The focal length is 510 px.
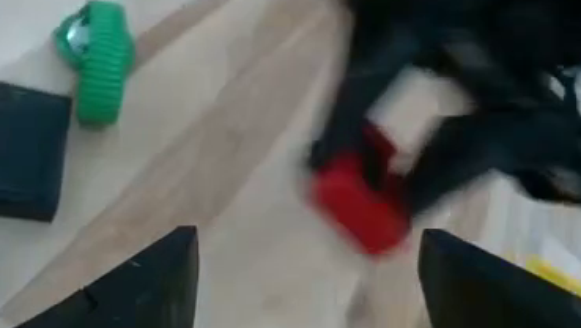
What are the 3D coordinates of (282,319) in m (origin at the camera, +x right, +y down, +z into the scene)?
(-0.004, 0.079, 0.261)

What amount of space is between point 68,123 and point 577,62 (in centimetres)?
21.7

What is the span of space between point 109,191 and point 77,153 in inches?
0.98

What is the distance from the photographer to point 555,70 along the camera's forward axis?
201 millimetres

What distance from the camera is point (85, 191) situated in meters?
0.240

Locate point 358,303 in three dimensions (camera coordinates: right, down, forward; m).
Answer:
(0.038, 0.078, 0.292)

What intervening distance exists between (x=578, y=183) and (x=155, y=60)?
23.1 cm

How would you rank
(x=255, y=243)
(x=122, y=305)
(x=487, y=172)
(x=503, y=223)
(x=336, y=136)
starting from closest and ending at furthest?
1. (x=122, y=305)
2. (x=336, y=136)
3. (x=487, y=172)
4. (x=255, y=243)
5. (x=503, y=223)

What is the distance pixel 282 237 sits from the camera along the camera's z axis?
0.288 metres

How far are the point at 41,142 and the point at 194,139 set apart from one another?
0.089m

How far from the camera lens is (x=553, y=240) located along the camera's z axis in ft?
1.416

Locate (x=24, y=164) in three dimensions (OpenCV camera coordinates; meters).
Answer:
(-0.114, 0.000, 0.213)

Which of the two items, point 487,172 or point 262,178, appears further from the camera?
point 262,178

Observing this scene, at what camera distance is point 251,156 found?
1.006ft

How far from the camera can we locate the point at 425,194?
19.5 cm

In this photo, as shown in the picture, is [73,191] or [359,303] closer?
[73,191]

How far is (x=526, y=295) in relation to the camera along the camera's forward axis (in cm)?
7.6

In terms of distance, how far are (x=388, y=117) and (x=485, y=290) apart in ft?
1.067

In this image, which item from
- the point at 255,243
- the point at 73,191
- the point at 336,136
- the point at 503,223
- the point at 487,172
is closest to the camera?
the point at 336,136

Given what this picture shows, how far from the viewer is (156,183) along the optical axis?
26.3cm

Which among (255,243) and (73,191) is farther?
(255,243)

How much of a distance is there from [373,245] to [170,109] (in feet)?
0.526

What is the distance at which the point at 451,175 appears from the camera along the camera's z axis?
19.8 centimetres
